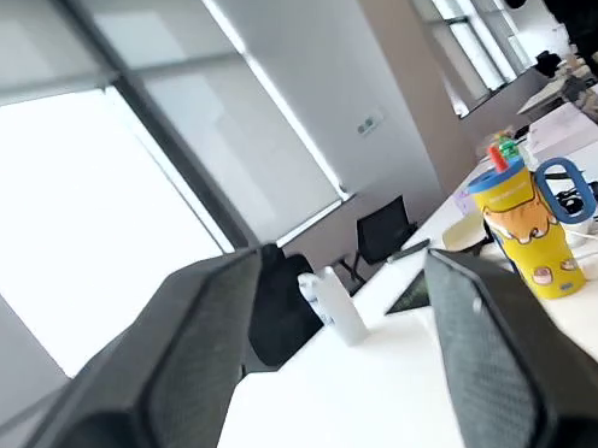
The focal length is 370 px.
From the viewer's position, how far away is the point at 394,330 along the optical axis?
724 millimetres

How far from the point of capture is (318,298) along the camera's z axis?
2.537 ft

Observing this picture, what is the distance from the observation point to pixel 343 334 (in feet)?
2.562

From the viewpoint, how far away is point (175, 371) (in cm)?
6.4

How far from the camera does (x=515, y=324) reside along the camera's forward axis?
6.0cm

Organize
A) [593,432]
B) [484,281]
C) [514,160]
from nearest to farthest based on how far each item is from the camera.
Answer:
[593,432] < [484,281] < [514,160]

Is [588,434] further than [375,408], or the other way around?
[375,408]

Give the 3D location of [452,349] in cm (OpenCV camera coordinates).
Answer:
(3.6, 2.9, 8.0)

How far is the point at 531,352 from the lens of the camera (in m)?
0.055

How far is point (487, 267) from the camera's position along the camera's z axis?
75 millimetres

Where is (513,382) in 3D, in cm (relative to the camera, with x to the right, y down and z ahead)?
(3.5, 2.6, 5.6)

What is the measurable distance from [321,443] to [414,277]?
0.537 m

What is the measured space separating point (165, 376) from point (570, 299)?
57.1 centimetres

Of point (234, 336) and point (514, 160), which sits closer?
point (234, 336)

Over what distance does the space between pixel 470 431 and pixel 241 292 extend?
0.197ft

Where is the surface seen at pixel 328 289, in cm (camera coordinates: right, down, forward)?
(6.4, 14.2, 77.6)

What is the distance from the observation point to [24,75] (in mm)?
1960

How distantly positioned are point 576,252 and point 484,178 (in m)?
0.209

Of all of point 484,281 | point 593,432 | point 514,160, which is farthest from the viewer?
point 514,160

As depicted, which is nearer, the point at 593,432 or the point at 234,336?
the point at 593,432

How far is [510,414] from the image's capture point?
5.6cm

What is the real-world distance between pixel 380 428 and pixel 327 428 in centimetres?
11.3

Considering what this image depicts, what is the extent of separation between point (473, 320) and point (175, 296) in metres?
0.059
